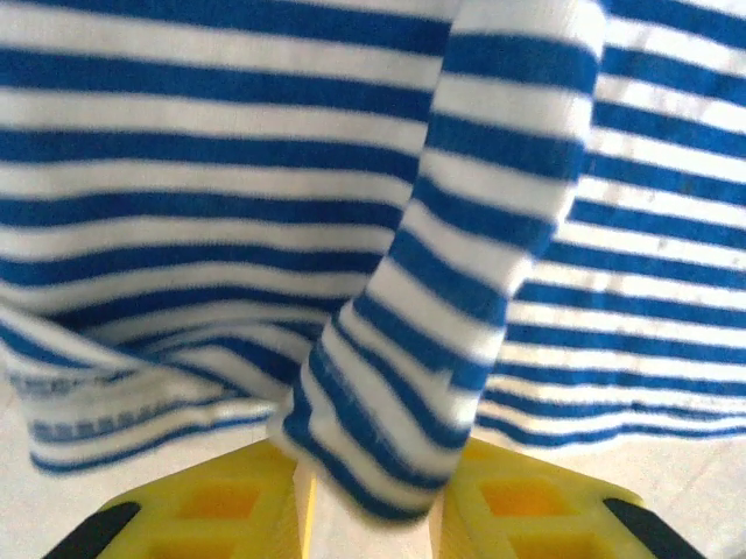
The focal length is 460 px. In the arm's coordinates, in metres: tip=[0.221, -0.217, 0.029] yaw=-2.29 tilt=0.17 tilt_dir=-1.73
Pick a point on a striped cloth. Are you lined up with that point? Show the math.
Striped cloth: at (385, 227)
Where the gripper would land: (370, 454)
Error right in the picture ~ 0.005 m
Error up in the picture ~ 0.044 m
Picture right, in the arm's axes = (cos(yaw), sin(yaw)) = (cos(-2.29), sin(-2.29)) = (-0.659, -0.752)
Picture up, in the arm's axes = (-sin(yaw), cos(yaw)) = (0.752, -0.659)
Move = error right * picture right + error up * picture up = 0.005 * (-0.659, -0.752) + 0.044 * (0.752, -0.659) = (0.030, -0.033) m
Target = tip + move = (0.221, -0.217) + (0.030, -0.033) = (0.251, -0.250) m
Distance to move = sqrt(0.030**2 + (-0.033)**2) = 0.045 m
Lined up (within 0.02 m)? 0.045 >= 0.02, so no
